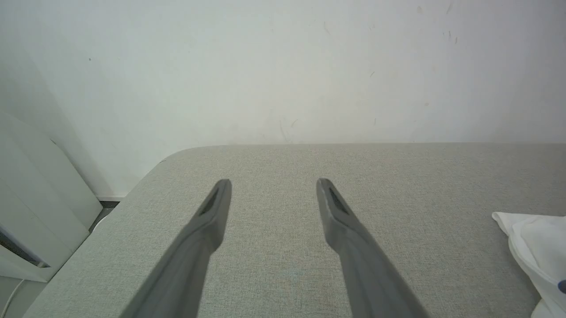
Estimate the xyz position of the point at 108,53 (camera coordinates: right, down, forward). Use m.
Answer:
(-0.470, -0.280, 0.572)

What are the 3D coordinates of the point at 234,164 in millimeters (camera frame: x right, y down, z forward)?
(-94, 21, 439)

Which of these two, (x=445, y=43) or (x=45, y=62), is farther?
(x=45, y=62)

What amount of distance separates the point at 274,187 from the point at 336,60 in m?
0.362

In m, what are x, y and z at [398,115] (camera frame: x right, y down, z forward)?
(0.322, -0.108, 0.586)

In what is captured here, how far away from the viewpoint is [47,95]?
0.664 metres

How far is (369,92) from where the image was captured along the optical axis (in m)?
0.562

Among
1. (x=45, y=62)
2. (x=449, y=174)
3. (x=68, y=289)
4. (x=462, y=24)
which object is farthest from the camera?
(x=45, y=62)

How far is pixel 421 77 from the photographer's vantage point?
1.729 feet

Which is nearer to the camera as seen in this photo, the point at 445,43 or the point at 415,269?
the point at 415,269

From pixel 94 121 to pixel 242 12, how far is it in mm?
615

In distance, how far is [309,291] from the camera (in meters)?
0.220

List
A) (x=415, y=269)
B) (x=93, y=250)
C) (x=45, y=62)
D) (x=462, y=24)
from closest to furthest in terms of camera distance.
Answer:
(x=415, y=269) < (x=93, y=250) < (x=462, y=24) < (x=45, y=62)

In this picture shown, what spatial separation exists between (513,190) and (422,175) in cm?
12.2

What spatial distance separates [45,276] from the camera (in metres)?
0.609

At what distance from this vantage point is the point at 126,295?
23.8 centimetres

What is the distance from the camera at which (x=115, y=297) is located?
0.238m

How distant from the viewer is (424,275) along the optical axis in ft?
0.709

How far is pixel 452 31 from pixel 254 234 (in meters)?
0.597

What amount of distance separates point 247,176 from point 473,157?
1.351ft

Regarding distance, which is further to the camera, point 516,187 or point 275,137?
point 275,137

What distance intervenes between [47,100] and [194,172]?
677 mm

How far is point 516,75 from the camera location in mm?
497
